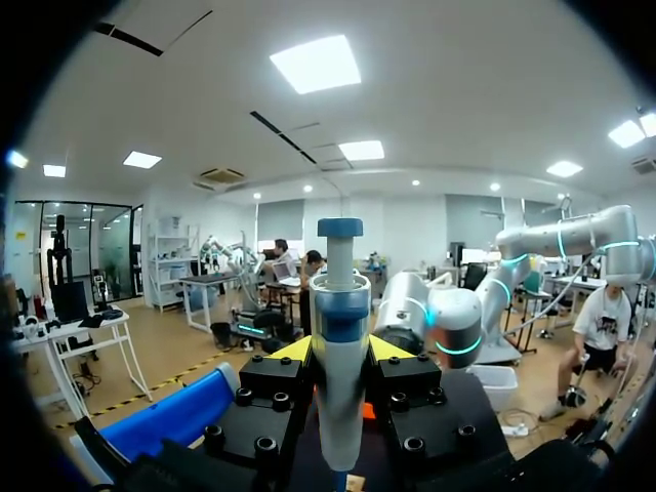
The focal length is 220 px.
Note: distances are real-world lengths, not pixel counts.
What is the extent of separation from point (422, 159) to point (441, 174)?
0.61 m

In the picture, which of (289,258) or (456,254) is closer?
(289,258)

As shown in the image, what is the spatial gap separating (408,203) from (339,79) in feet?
13.49

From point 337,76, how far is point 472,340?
191.0cm

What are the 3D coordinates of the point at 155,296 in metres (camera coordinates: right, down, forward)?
(-3.733, 0.840, 3.221)

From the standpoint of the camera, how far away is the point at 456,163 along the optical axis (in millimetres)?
3082

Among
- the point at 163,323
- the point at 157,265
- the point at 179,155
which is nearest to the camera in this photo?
the point at 179,155

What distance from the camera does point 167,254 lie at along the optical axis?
352.0 cm

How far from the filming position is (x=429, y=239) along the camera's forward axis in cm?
500.2

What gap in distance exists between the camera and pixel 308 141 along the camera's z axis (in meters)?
2.68

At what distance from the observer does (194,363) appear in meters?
1.73

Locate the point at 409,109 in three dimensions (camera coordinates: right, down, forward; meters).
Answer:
(0.750, -1.539, 1.818)

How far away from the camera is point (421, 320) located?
0.35 m

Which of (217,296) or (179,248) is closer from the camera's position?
(179,248)

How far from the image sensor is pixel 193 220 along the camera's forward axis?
4.28 m

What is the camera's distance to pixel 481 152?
247.9 centimetres

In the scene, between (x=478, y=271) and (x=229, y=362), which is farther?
(x=478, y=271)

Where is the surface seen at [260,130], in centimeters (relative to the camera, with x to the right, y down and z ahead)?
(-94.0, -152.4, 221.6)

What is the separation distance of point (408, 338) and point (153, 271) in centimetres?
481.1

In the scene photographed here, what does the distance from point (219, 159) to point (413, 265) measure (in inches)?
184.67

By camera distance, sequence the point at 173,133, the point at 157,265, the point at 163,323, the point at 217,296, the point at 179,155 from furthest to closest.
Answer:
the point at 217,296 > the point at 157,265 > the point at 163,323 > the point at 179,155 > the point at 173,133

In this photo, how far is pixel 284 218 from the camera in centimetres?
598.3

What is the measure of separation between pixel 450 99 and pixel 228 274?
149.88 inches
